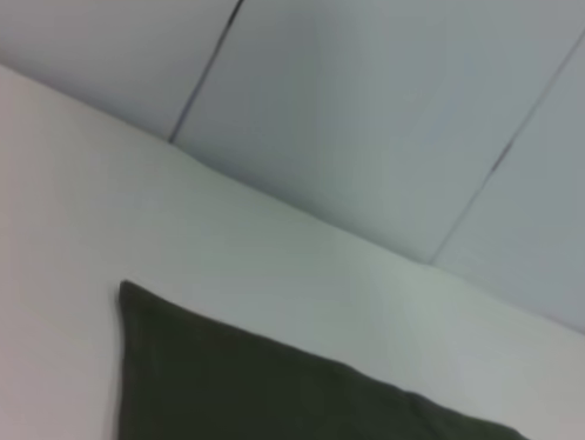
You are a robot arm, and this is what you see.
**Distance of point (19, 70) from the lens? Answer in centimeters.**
About 76.1 cm.

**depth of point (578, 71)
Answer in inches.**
Roughly 34.4 in.

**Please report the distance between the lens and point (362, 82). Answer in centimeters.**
I'd say 83.2 cm.

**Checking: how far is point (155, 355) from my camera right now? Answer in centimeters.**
Somewhere near 44.0 cm.

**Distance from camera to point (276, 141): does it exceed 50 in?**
no

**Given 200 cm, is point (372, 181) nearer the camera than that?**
yes

